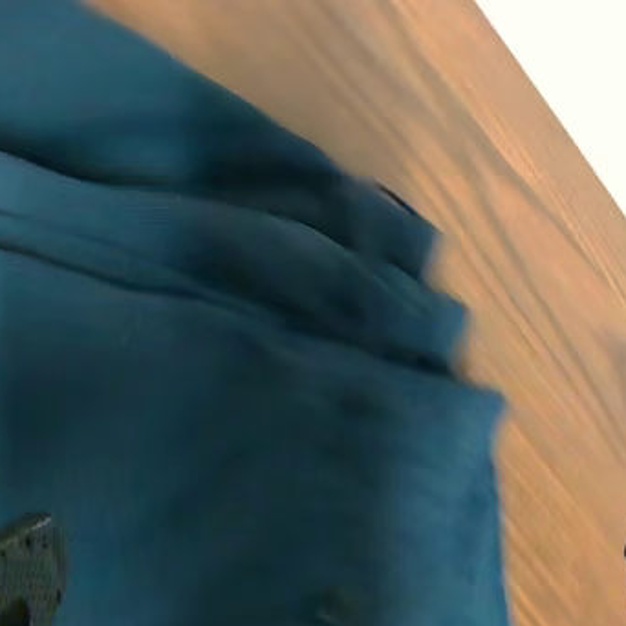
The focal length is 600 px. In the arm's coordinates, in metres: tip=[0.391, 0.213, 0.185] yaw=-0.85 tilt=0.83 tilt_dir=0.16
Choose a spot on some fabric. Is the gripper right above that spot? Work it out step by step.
Fabric: at (114, 330)
Where the gripper would land: (135, 492)
Offset right in the image ≈ -0.014 m
Offset up in the image ≈ 0.066 m
Image right, in the arm's axes = (cos(yaw), sin(yaw)) = (cos(-0.85), sin(-0.85)) = (0.660, -0.751)
Image up, in the arm's axes = (-sin(yaw), cos(yaw)) = (0.751, 0.660)
Move = offset right * image right + offset up * image up = -0.014 * (0.660, -0.751) + 0.066 * (0.751, 0.660) = (0.040, 0.054) m
Goal = tip + move = (0.391, 0.213) + (0.040, 0.054) = (0.431, 0.267) m
Length of the move = sqrt(0.040^2 + 0.054^2) = 0.067 m
Lined up (within 0.02 m)? 0.067 >= 0.02, so no
